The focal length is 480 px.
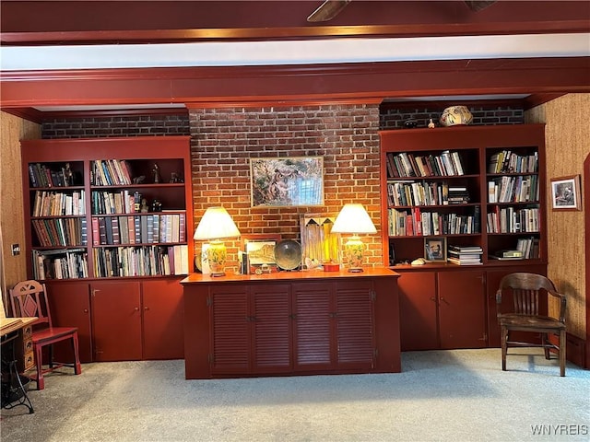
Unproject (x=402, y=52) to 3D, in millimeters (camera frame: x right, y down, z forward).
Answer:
(815, -1284, 3658)

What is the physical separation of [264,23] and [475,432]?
292cm

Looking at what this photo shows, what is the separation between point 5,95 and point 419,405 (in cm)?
406

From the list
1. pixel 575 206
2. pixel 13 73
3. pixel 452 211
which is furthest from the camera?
pixel 452 211

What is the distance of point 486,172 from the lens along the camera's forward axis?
5.16 meters

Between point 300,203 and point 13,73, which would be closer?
point 13,73

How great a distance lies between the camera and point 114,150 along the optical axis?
16.4 feet

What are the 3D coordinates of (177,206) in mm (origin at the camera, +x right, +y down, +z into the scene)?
(-1323, -161, 5426)

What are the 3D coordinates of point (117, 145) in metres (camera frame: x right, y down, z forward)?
(-1.83, -0.78, 4.98)

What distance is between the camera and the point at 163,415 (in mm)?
3668

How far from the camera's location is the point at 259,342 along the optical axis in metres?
4.40

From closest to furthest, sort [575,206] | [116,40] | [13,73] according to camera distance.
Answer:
[116,40]
[13,73]
[575,206]

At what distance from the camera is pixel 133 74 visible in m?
3.85

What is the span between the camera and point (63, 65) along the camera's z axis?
12.2ft

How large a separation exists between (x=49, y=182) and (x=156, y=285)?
1.55 metres

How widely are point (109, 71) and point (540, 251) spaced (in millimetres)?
4569

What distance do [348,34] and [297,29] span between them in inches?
16.7

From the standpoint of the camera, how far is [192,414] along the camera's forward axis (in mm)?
3662

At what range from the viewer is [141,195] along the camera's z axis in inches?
210

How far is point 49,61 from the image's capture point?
11.8 ft

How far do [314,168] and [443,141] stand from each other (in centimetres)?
139

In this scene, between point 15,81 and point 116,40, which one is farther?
point 15,81

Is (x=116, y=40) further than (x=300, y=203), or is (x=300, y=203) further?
(x=300, y=203)
